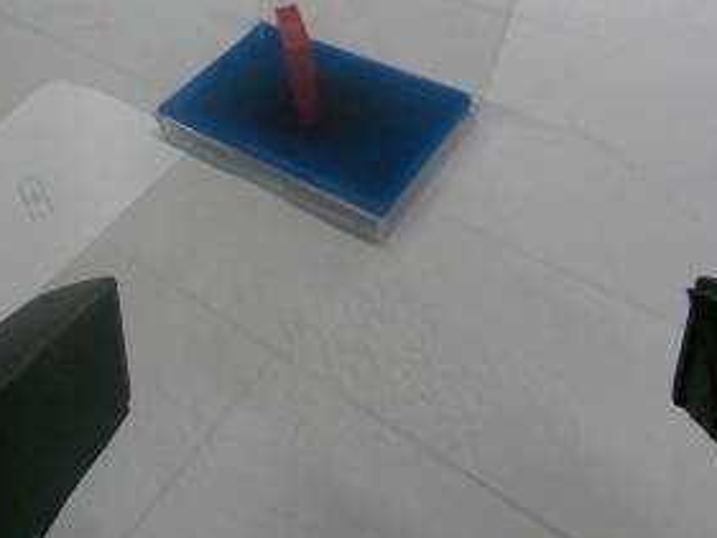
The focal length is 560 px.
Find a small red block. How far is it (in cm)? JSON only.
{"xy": [297, 65], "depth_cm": 23.7}
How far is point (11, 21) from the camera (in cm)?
36.1
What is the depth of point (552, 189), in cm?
25.2
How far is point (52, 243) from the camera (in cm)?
25.3
